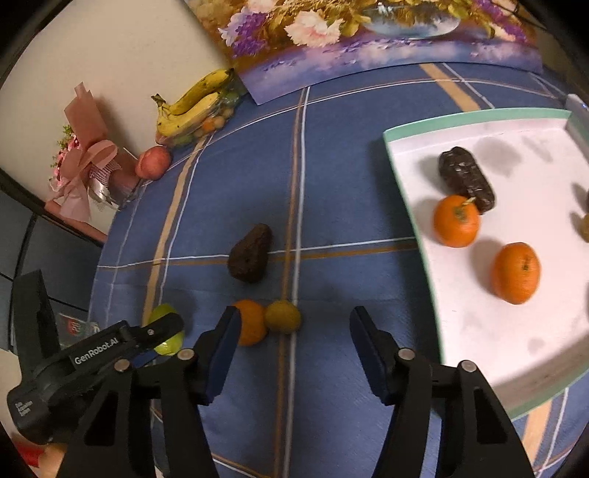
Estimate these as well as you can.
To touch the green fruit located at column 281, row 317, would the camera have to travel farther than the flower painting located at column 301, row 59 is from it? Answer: no
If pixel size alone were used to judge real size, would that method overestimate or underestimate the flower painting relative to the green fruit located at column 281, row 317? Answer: underestimate
